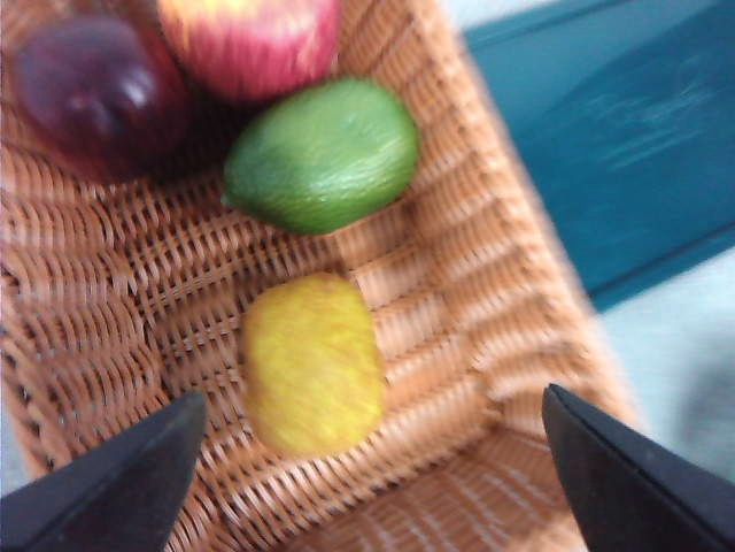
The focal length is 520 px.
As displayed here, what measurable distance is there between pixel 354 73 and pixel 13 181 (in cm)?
14.8

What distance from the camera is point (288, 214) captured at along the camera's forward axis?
8.14 inches

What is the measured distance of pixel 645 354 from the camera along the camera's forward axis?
27.1 cm

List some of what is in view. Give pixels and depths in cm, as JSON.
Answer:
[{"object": "wicker basket", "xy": [461, 289], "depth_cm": 23.7}, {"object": "red apple-like fruit", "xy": [248, 40], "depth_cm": 18.9}, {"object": "dark purple fruit", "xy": [99, 92], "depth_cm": 18.2}, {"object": "green fruit", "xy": [323, 155], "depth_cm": 19.8}, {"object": "golden oval fruit", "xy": [314, 363], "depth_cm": 18.8}]

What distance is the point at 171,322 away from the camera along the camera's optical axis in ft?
0.751

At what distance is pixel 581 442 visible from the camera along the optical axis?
10.2 cm

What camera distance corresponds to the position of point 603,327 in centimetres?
27.0

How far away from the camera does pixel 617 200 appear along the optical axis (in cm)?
27.9

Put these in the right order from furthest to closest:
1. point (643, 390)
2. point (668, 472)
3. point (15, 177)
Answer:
point (643, 390) > point (15, 177) > point (668, 472)

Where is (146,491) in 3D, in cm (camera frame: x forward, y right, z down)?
(9.7, -4.3, 4.0)

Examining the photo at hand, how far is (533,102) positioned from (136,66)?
0.641ft

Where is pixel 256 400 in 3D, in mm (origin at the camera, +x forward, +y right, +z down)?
(195, -45, 46)

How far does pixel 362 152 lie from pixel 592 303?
0.147m

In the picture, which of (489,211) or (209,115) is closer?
(489,211)

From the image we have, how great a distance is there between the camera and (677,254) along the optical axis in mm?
280

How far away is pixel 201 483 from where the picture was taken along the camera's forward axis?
0.729ft

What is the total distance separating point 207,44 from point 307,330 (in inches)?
4.36

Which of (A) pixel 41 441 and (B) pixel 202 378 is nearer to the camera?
(A) pixel 41 441
